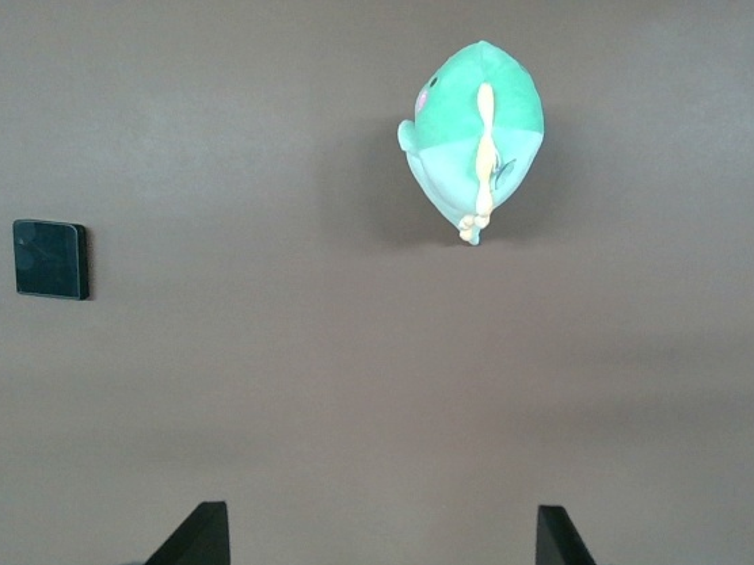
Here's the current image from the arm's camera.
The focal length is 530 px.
What's the minimum gripper opening that fits around the phone (inches)? Just the number.
=> 3.1
What's the range from the camera to the phone (inches)? Just the number.
=> 22.8
